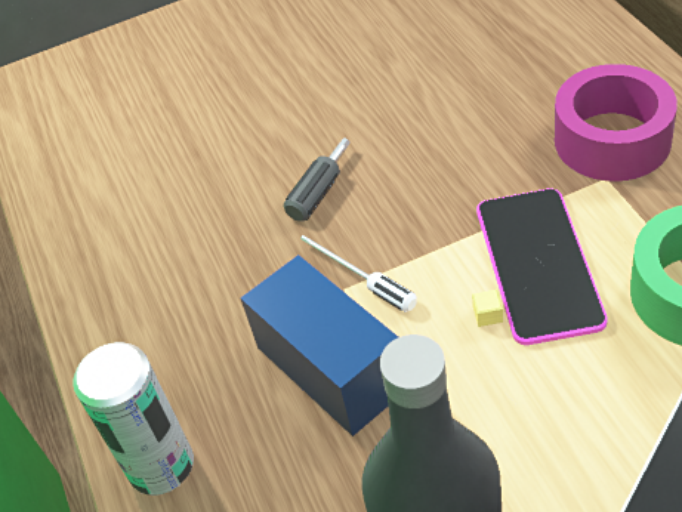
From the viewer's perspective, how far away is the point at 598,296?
0.84 m

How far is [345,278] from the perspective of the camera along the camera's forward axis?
2.960 ft

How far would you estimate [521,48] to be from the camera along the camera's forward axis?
1072 millimetres

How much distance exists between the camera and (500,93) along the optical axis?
1.03 metres

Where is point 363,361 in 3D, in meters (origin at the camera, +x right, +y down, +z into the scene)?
(0.016, 0.078, 0.757)

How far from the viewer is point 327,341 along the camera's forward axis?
30.47 inches

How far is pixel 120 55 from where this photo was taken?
3.810ft

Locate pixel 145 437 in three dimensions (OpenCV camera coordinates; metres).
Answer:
(-0.138, 0.128, 0.727)

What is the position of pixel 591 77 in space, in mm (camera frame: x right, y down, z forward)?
(235, -168, 954)

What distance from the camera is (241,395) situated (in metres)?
0.84

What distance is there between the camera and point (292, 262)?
0.83 m

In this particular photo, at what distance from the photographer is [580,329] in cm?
82.2
